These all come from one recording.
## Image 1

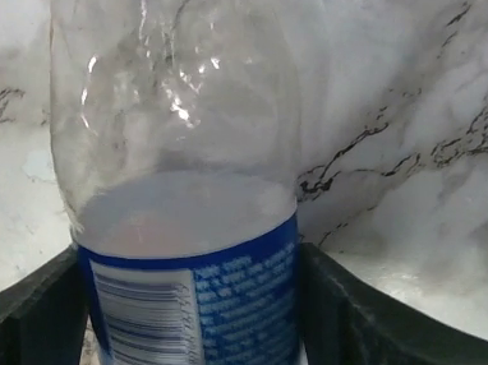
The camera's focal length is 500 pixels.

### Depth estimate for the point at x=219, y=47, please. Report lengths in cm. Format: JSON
{"value_cm": 13.2}

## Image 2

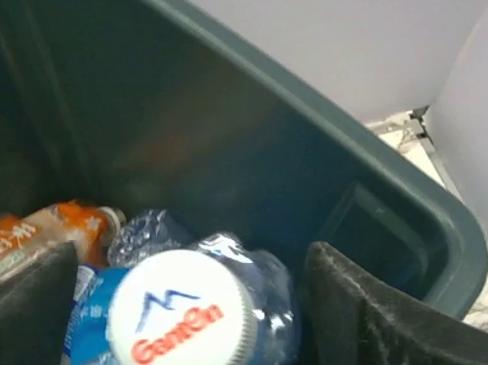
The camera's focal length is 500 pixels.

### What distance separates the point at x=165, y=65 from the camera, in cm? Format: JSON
{"value_cm": 22.7}

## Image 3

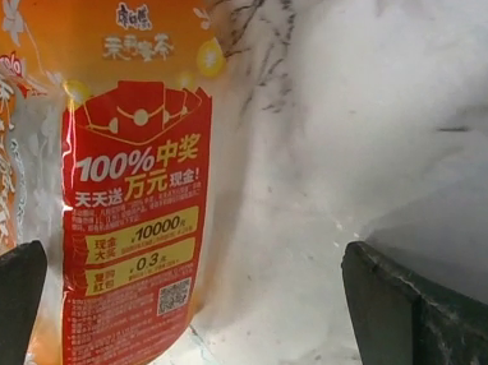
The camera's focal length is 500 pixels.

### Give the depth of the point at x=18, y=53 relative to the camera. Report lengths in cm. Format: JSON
{"value_cm": 13.6}

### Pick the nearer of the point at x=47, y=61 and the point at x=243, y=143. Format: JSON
{"value": "point at x=47, y=61"}

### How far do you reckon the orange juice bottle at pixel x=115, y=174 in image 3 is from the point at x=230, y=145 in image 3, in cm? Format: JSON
{"value_cm": 5.4}

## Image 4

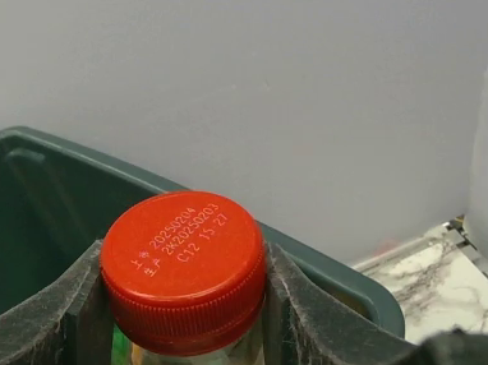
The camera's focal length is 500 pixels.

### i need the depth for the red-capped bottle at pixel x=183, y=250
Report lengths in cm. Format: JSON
{"value_cm": 11.8}

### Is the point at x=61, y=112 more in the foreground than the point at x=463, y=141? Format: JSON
{"value": true}

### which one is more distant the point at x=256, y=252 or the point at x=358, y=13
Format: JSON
{"value": "point at x=358, y=13"}

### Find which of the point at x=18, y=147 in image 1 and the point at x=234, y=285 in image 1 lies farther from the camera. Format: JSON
{"value": "point at x=18, y=147 in image 1"}

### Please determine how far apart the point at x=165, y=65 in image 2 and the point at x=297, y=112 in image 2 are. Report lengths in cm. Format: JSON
{"value_cm": 7.6}

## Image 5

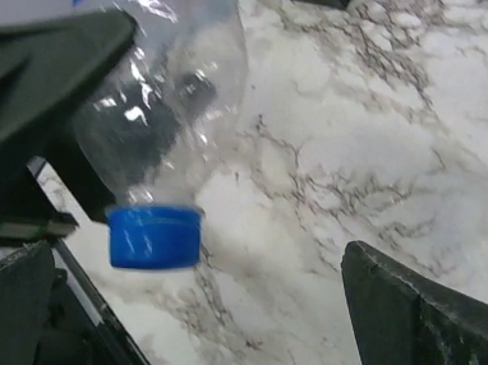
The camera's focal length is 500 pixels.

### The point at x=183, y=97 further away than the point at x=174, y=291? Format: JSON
{"value": false}

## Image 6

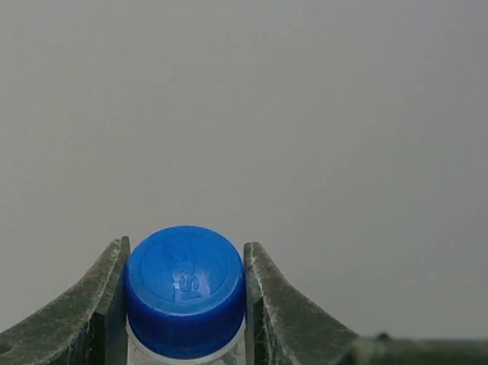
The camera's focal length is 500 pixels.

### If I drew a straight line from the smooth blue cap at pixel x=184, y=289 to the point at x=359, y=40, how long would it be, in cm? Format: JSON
{"value_cm": 34.4}

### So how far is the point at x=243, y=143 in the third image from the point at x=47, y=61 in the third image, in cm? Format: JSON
{"value_cm": 7.2}

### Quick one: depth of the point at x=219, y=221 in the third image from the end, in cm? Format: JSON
{"value_cm": 12.6}

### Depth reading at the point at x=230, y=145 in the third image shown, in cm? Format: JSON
{"value_cm": 18.1}

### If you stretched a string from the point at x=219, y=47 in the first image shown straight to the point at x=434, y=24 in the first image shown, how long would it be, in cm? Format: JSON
{"value_cm": 5.4}

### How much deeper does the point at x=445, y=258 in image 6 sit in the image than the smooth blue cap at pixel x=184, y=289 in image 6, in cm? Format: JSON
{"value_cm": 33.5}

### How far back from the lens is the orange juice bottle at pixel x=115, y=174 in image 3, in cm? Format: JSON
{"value_cm": 13.8}

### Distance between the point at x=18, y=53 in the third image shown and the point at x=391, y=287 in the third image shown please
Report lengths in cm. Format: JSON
{"value_cm": 11.5}

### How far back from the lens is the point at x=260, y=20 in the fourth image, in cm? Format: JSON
{"value_cm": 40.0}

